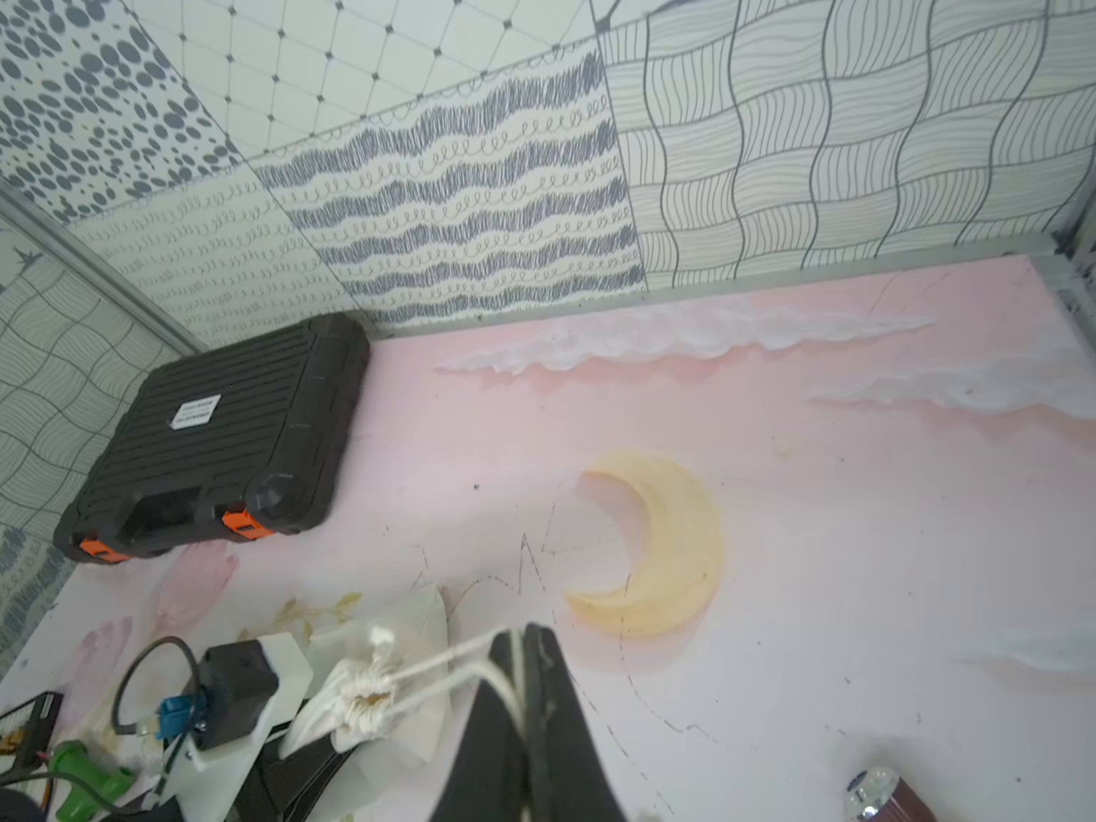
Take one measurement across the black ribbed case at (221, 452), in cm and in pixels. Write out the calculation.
True span ~ 37.7 cm
Opposite edges: (74, 498), (356, 410)
Span in pixels = sqrt((356 - 74)**2 + (498 - 410)**2) = 295 px
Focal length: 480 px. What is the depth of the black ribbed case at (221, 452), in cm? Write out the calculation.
Distance = focal length * true span / span in pixels = 480 * 37.7 / 295 = 61.3 cm
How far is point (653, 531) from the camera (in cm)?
41.6
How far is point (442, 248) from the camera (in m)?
0.607
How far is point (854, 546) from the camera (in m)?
0.358
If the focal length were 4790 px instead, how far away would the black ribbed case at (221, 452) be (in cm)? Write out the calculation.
Distance = focal length * true span / span in pixels = 4790 * 37.7 / 295 = 612.1 cm
